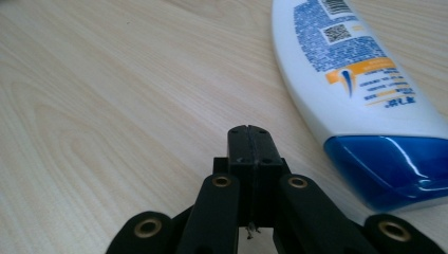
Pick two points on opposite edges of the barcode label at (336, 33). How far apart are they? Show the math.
Physical size ≈ 1.2 cm
Endpoints: (327, 36), (347, 30)
Apparent size = sqrt((347 - 327)^2 + (36 - 30)^2) = 21 px
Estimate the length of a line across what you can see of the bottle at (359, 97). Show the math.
Physical size ≈ 5.4 cm
Endpoints: (315, 135), (398, 66)
Apparent size = sqrt((398 - 315)^2 + (135 - 66)^2) = 108 px
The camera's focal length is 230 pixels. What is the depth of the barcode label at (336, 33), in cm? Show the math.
Depth = focal length * physical size / apparent size = 230 * 1.2 / 21 = 13.1 cm
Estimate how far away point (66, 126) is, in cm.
16.3
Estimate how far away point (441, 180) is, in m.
0.090
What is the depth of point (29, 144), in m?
0.158
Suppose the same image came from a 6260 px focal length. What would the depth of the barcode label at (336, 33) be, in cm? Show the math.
Depth = focal length * physical size / apparent size = 6260 * 1.2 / 21 = 357.7 cm
